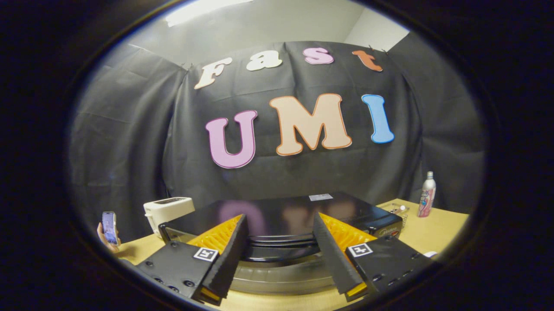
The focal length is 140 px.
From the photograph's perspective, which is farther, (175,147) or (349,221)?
(175,147)

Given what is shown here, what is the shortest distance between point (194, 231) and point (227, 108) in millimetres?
703

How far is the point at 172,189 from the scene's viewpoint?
68.6 centimetres

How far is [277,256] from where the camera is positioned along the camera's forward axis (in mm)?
108

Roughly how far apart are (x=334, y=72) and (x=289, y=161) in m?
0.640

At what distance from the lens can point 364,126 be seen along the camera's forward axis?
0.590 meters

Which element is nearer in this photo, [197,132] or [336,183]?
[336,183]

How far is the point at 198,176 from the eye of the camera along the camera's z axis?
2.218 ft

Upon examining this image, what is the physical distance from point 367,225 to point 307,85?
72.9 cm

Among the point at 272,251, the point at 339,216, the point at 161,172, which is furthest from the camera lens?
the point at 161,172

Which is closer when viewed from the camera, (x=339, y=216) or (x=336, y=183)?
(x=339, y=216)

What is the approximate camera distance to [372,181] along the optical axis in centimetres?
58.8

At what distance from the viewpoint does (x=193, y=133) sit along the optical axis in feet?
2.255

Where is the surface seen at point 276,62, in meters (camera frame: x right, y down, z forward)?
(-0.024, -0.691, 0.659)

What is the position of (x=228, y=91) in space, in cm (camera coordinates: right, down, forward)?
(-30.0, -45.9, 67.9)

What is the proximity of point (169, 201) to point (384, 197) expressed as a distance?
1034 millimetres

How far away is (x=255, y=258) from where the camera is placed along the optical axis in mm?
106

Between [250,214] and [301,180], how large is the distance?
0.425 m

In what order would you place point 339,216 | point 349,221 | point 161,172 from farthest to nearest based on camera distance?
point 161,172
point 339,216
point 349,221

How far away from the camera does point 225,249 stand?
7.3 centimetres

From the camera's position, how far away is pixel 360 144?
0.593m

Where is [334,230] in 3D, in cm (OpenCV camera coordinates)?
(4.7, 7.0, 10.3)

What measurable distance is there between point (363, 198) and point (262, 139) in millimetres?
592
